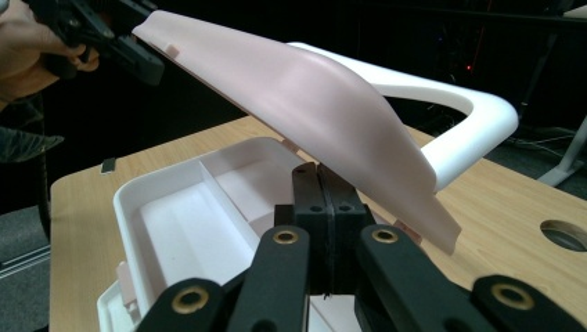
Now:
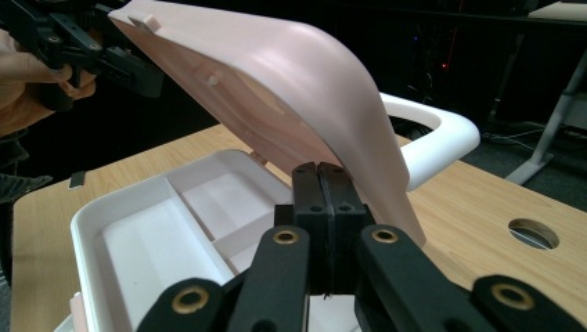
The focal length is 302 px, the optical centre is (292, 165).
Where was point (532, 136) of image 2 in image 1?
[561, 142]
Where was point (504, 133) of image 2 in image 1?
[531, 138]
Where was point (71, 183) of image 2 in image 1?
[103, 168]
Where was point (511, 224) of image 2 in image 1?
[543, 225]
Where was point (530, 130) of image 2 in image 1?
[560, 136]
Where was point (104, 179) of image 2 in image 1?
[133, 165]
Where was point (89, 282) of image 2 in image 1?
[133, 255]
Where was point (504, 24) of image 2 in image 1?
[537, 23]
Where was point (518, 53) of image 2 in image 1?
[549, 55]
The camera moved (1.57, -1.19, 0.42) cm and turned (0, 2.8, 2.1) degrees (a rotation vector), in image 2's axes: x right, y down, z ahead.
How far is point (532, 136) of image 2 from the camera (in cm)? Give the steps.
In image 1: (561, 142)
Lens distortion: small
Without the rotation = (561, 142) rotated by (0, -2.8, -2.1) degrees = (535, 134)
Shift in x = 535 - 532 = 3 px, too small to triangulate
Estimated depth: about 167.9 cm
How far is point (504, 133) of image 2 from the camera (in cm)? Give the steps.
In image 1: (531, 138)
Lens distortion: small
Without the rotation = (531, 138) rotated by (0, -2.8, -2.1) degrees = (507, 131)
Shift in x = 507 - 504 = 3 px, too small to triangulate
Estimated depth: about 179.3 cm
